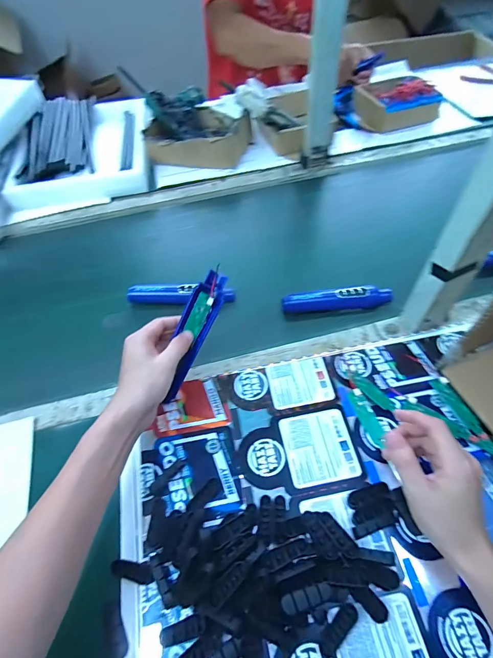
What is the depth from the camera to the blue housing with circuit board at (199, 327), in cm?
43.7
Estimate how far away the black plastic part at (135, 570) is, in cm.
36.4
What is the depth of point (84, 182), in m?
0.789
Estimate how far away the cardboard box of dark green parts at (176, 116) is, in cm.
82.2
